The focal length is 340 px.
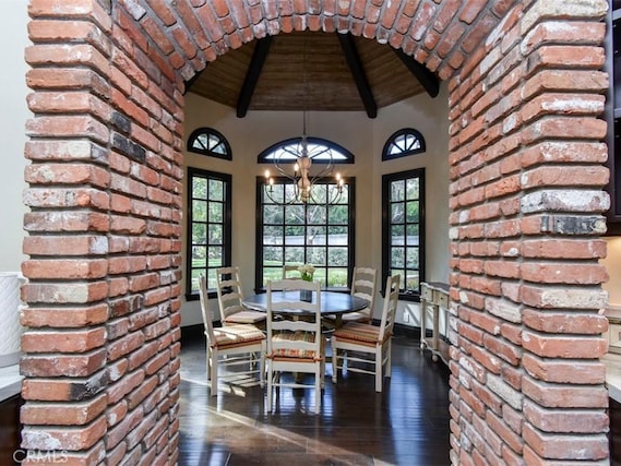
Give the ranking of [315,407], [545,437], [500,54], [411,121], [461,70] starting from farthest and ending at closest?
[411,121], [315,407], [461,70], [500,54], [545,437]

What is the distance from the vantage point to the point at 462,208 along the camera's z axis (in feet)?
5.13

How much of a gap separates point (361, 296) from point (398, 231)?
133 cm

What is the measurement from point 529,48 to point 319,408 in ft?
8.71

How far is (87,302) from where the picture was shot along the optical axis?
1.04 m

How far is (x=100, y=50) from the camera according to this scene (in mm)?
1092

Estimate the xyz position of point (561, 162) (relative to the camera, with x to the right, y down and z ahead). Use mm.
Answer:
(753, -213, 1023)

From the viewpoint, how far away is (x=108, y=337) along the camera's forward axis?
1125 mm

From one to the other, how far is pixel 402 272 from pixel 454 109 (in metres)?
3.58

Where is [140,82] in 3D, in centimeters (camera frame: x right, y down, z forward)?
(-65, -57, 131)

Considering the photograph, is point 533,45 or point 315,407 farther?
point 315,407

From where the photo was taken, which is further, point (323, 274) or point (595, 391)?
point (323, 274)

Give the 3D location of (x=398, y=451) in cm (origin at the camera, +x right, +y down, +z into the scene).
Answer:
(58, 143, 223)

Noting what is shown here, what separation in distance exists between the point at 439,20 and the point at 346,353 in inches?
128

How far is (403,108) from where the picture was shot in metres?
4.98

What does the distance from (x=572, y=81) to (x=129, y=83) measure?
146 centimetres

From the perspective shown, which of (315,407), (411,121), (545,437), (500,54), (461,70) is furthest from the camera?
(411,121)

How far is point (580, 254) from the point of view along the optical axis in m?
1.02

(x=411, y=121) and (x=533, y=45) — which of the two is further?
(x=411, y=121)

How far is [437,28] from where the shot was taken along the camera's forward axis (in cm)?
138

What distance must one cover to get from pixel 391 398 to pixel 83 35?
3109 mm

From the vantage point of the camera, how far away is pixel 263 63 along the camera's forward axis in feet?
15.9

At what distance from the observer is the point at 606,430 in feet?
3.34
